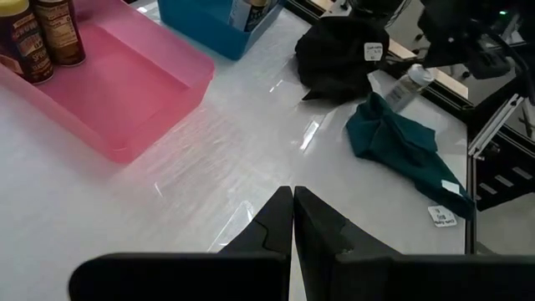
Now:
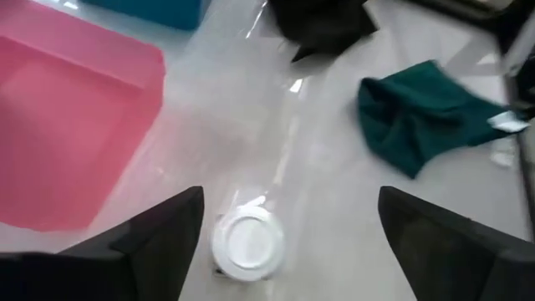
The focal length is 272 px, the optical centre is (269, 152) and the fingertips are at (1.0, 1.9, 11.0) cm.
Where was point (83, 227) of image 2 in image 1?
[123, 164]
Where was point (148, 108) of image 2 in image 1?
[193, 99]
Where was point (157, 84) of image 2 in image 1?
[205, 84]
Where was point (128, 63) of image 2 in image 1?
[187, 67]
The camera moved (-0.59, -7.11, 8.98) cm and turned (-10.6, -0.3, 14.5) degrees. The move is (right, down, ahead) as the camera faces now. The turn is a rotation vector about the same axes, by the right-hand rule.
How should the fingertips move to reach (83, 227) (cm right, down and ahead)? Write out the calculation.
Same point in image 1: (123, 164)
Lens distortion: small
Without the rotation = (123, 164) rotated by (10.6, 0.3, -14.5) degrees = (127, 150)
Disparity in y = 150 - 227 = -77 px
Pixels from centre = 150 - 152 = -2 px
Depth = (focal length * move down - pixels from centre * move ahead) / disparity = (272 * (-7.11) - (-2) * 8.98) / (-77) = (-1933.92 - (-17.96)) / (-77) = -1915.96 / (-77) = 24.9 cm
Right of the camera ≈ -17.3 cm
Down from the camera ≈ 6.8 cm
From the fingertips = (right, down, depth) - fingertips = (-17.3, 6.8, 24.9) - (1.0, 1.9, 11.0) = (-18.3, 4.9, 13.9) cm
Would closing now pinch that exact spot? no
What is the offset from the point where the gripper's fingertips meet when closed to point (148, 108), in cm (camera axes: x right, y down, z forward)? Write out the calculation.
Same point in image 1: (193, 99)
Lens distortion: small
Without the rotation = (193, 99) rotated by (10.6, 0.3, -14.5) degrees = (173, 67)
Disparity in y = 67 - 108 = -41 px
Pixels from centre = 67 - 152 = -85 px
Depth = (focal length * move down - pixels from centre * move ahead) / disparity = (272 * (-7.11) - (-85) * 8.98) / (-41) = (-1933.92 - (-763.3)) / (-41) = -1170.62 / (-41) = 28.6 cm
Right of the camera ≈ -12.8 cm
Down from the camera ≈ -4.7 cm
From the fingertips = (right, down, depth) - fingertips = (-12.8, -4.7, 28.6) - (1.0, 1.9, 11.0) = (-13.8, -6.6, 17.6) cm
Would closing now pinch that exact spot? no
